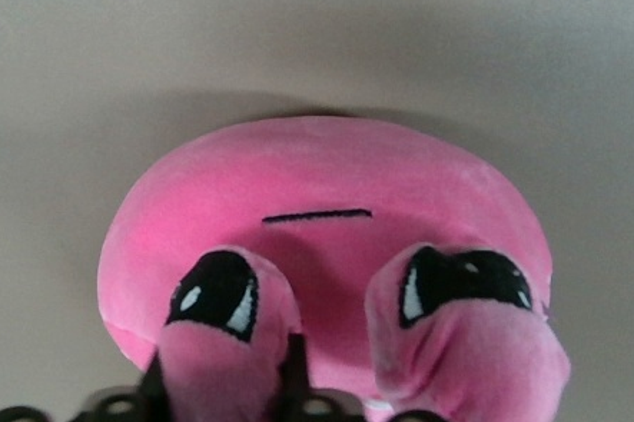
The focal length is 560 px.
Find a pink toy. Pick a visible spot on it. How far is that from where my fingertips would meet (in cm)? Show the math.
Where the fingertips would meet: at (231, 386), depth ≈ 16.4 cm
Pink toy: at (362, 235), depth ≈ 16.8 cm
Ahead = object depth - fingertip depth = 16.8 - 16.4 = 0.4 cm
Right of the fingertips ≈ 3.9 cm
Down from the fingertips ≈ -4.4 cm
Distance = √(ahead² + right² + down²) = √(0.4² + 3.9² + (-4.4)²) = 5.9 cm
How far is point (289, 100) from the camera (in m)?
0.28
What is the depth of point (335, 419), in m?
0.11
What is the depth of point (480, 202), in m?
0.18
